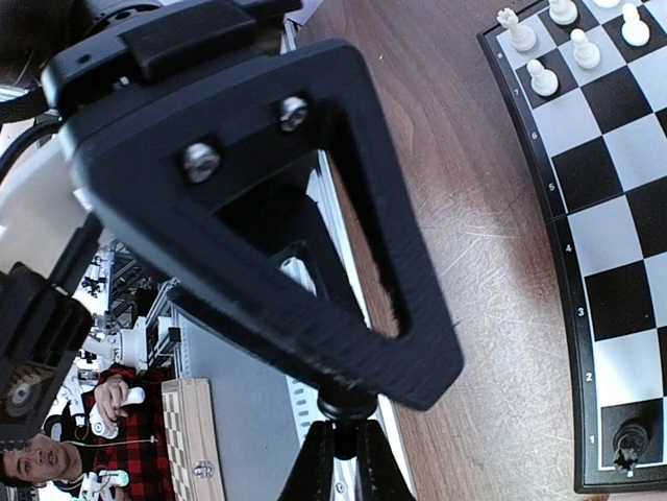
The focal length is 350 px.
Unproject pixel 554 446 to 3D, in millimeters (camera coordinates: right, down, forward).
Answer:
(117, 107, 146)

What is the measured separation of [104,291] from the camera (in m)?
3.135

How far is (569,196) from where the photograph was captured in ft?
0.496

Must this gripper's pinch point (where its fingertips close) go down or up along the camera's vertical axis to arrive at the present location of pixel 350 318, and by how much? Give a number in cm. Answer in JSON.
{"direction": "up", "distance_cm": 4.2}

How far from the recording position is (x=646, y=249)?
0.117 meters

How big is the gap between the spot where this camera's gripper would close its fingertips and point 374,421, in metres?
0.012

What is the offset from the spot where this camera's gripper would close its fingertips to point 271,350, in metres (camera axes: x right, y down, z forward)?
(-0.023, -0.022, 0.015)

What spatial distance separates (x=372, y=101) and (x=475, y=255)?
16.1 cm

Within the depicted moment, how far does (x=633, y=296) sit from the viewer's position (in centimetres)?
12.0

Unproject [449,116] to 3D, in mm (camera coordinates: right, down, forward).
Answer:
(80, -95, 235)

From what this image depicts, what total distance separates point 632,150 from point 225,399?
51.6 cm

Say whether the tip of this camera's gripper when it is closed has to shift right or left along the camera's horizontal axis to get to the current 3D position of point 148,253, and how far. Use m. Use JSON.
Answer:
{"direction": "left", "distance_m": 0.034}

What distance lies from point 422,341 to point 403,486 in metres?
0.031

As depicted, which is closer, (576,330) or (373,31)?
(576,330)

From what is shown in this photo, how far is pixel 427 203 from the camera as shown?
24.2 centimetres

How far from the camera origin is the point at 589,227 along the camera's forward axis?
0.464ft

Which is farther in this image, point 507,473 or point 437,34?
point 437,34

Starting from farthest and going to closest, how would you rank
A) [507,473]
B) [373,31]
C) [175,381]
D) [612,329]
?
[175,381] > [373,31] > [507,473] > [612,329]

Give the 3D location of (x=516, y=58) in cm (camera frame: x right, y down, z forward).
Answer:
(10.9, -11.7, 17.8)

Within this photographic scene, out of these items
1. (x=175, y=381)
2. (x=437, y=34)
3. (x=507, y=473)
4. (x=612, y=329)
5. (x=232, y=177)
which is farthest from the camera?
(x=175, y=381)

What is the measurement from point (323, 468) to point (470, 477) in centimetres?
17.0

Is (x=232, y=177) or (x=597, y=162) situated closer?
(x=232, y=177)

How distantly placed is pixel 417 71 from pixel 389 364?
0.269m

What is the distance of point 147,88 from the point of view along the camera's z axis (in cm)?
5.5

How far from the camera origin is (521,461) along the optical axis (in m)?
0.158

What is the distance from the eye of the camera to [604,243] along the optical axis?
0.441 ft

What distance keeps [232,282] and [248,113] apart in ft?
0.098
